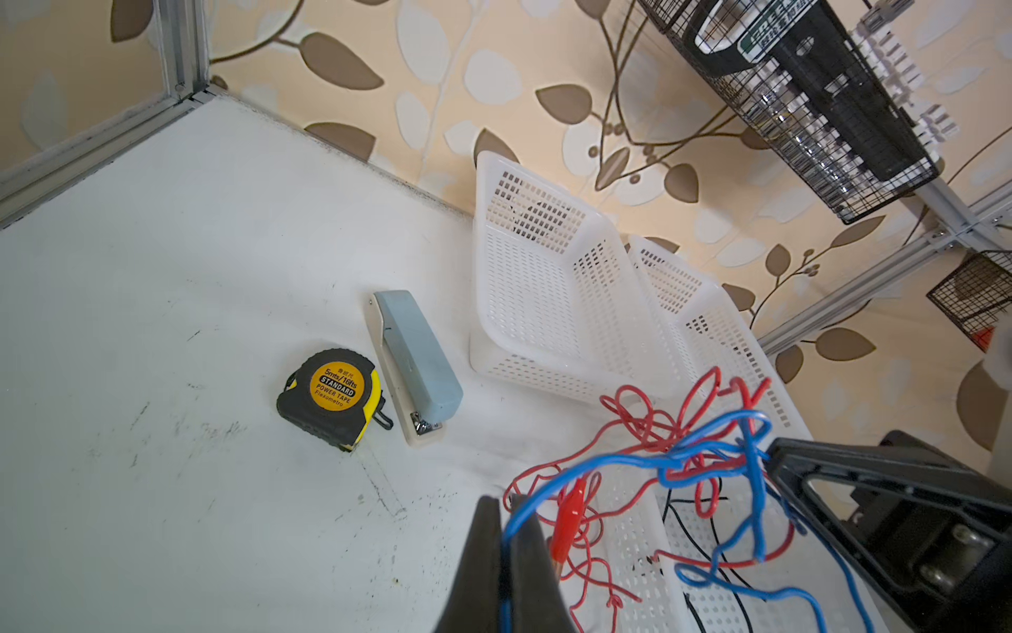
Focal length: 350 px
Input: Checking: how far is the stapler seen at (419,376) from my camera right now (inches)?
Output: about 12 in
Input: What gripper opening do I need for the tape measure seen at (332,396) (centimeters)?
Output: about 7 cm
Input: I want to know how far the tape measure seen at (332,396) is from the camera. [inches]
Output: about 11 in
